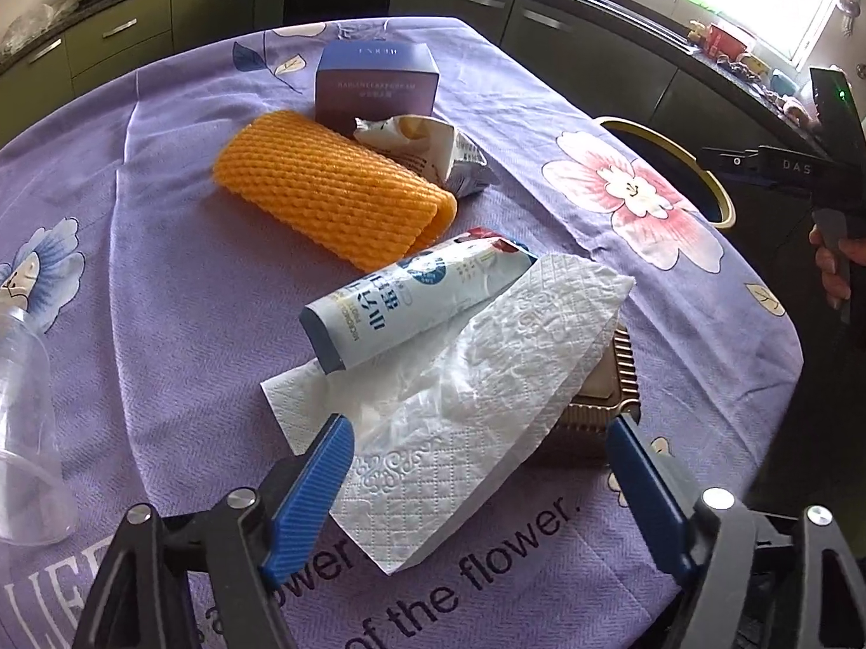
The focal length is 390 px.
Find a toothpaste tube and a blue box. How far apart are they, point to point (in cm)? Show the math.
Toothpaste tube: pixel (414, 295), depth ≈ 13.8 cm
Blue box: pixel (368, 80), depth ≈ 19.8 cm
Gap in the image plane ≈ 14.4 cm
Depth gap = 19.8 - 13.8 = 6.0 cm
Total distance = √(gap in the image plane² + depth gap²) = √(14.4² + 6.0²) = 15.6 cm
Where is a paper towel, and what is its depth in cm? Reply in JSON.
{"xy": [446, 412], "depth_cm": 12.1}
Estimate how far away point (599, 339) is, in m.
0.129
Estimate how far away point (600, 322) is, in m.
0.127
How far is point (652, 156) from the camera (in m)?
0.525
